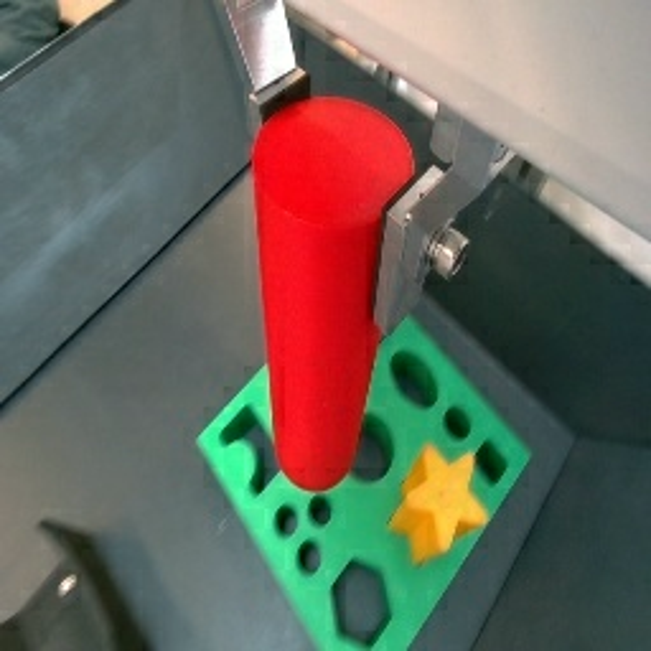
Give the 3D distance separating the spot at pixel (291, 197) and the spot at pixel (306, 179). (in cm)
0.7
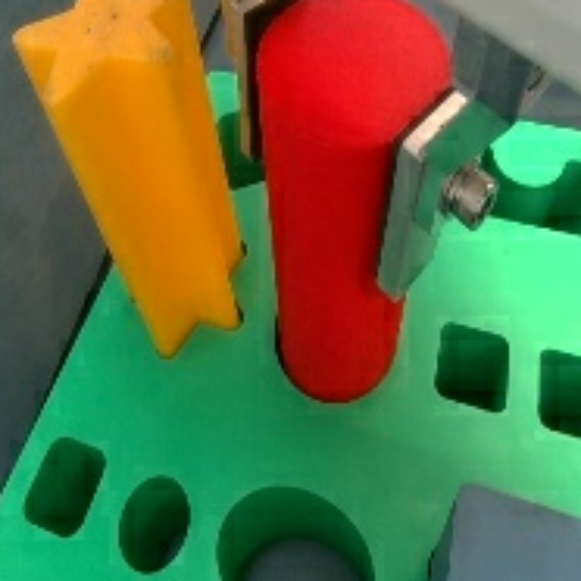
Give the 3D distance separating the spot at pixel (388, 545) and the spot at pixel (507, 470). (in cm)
4.8
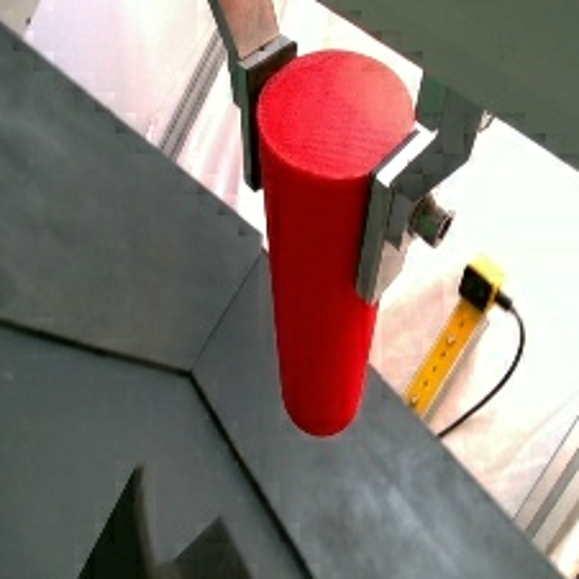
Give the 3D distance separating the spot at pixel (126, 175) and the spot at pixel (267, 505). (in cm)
32.5
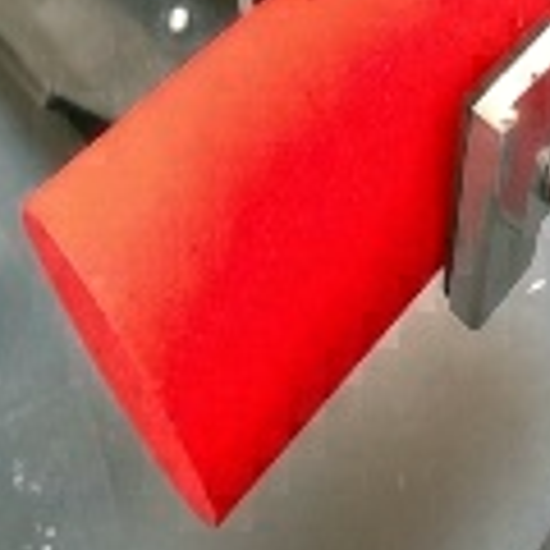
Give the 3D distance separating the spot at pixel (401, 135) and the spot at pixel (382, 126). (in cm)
0.4
